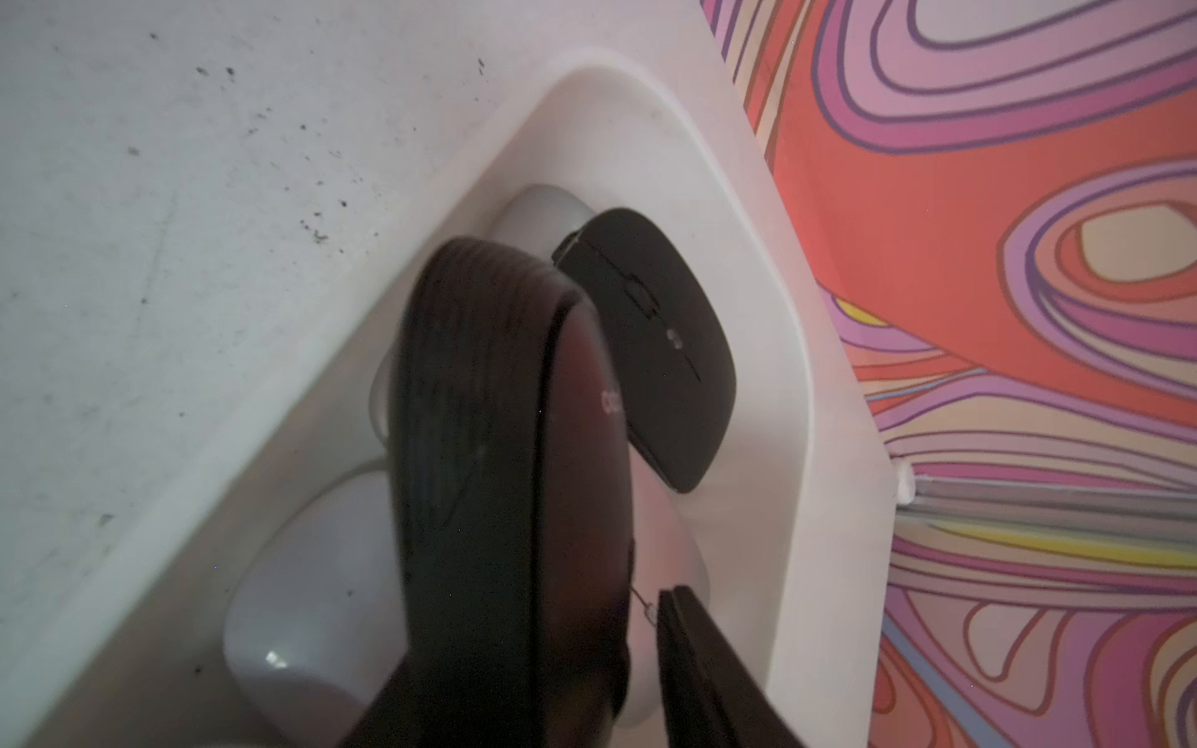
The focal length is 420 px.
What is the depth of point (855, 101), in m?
0.31
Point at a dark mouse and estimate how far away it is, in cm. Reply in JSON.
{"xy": [671, 354], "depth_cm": 14.3}
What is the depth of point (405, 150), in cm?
14.2
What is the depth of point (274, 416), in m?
0.11
